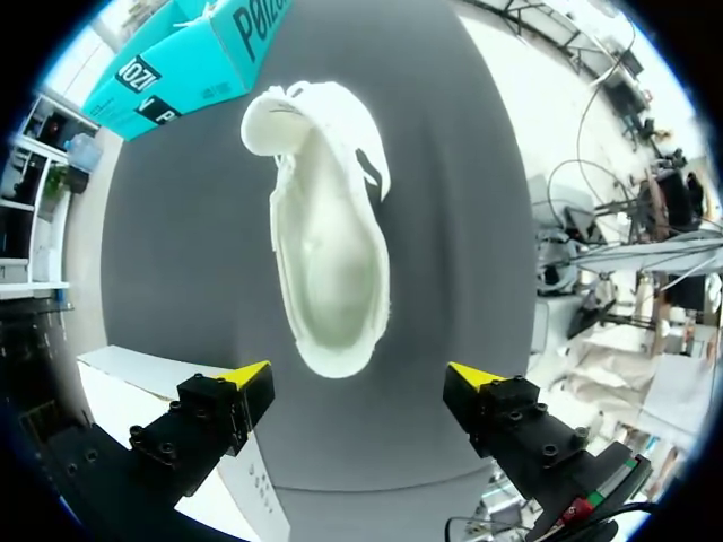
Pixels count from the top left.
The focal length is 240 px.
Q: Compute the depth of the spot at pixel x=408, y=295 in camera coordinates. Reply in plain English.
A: Roughly 25.2 cm from the viewpoint.
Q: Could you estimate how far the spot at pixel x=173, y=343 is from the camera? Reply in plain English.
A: I'd say 23.6 cm.
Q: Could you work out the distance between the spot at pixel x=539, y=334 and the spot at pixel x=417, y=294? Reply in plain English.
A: Best guess: 89.5 cm.
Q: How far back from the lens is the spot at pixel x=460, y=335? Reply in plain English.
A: Maybe 25.7 cm.
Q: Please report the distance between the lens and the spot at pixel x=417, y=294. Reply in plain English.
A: The spot at pixel x=417, y=294 sits about 25.3 cm away.
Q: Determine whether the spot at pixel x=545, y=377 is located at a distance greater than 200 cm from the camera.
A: No.
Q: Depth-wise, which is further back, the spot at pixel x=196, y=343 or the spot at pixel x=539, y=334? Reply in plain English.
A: The spot at pixel x=539, y=334 is farther.
